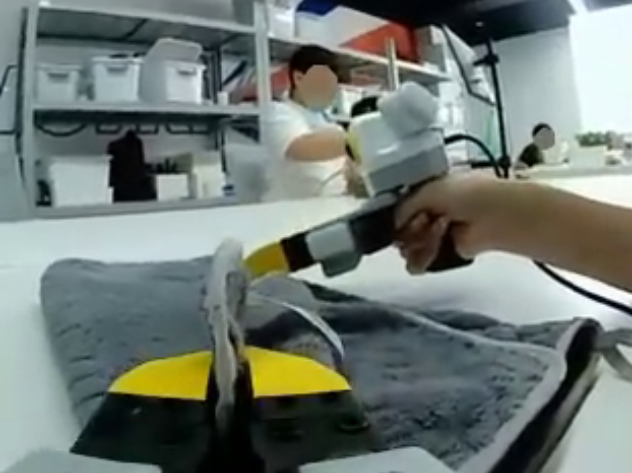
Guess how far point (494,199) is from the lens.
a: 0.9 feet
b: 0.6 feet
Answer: a: 0.9 feet
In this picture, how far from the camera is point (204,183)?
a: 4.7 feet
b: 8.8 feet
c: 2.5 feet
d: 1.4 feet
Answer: b: 8.8 feet
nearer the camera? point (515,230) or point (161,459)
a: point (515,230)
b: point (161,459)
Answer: b: point (161,459)
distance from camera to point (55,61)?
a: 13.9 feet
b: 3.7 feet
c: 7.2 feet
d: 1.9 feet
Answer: c: 7.2 feet
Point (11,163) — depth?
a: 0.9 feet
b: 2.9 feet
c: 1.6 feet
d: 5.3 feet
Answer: d: 5.3 feet
